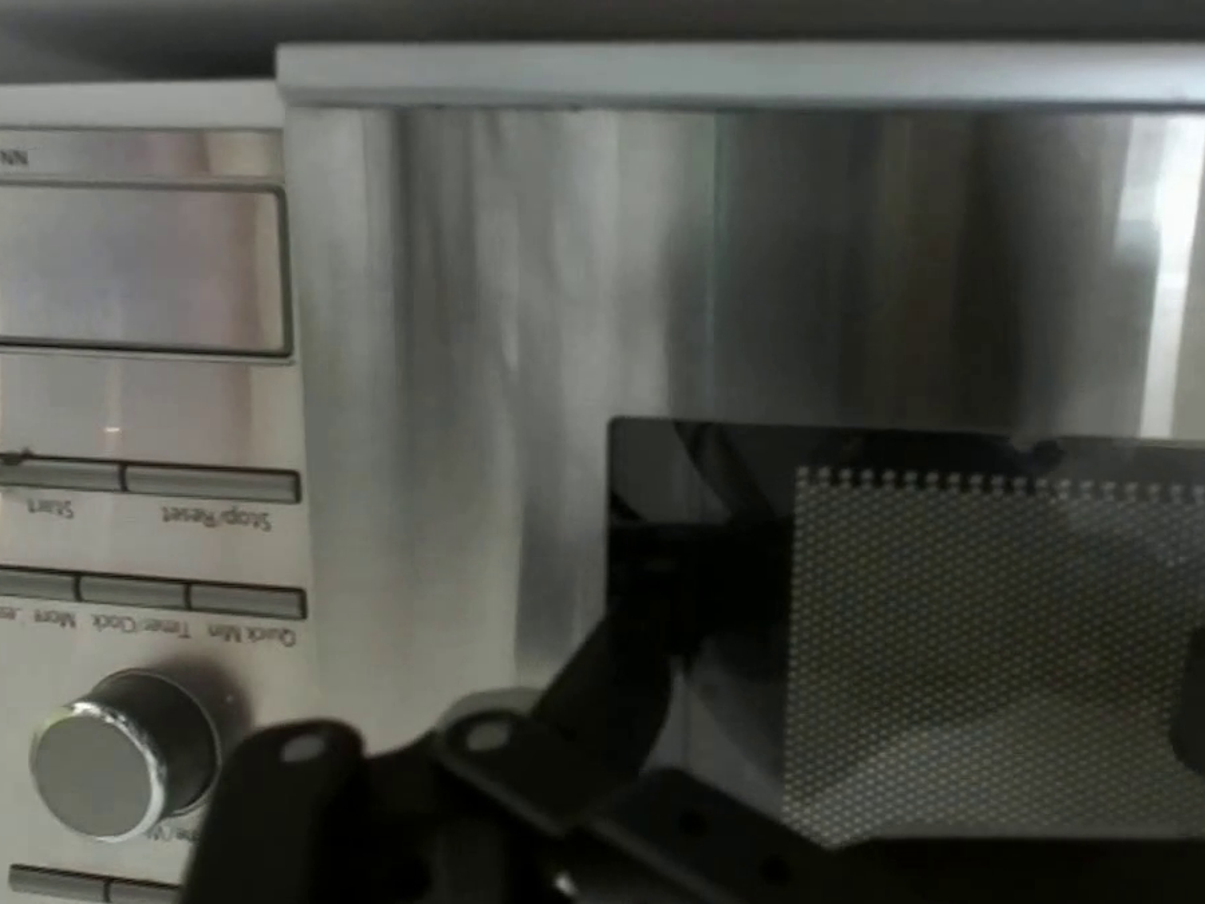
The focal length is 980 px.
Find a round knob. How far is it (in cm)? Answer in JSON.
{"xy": [97, 772], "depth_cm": 18.2}
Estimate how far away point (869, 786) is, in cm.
16.9
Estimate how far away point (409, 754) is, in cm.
10.1
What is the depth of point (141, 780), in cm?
18.1
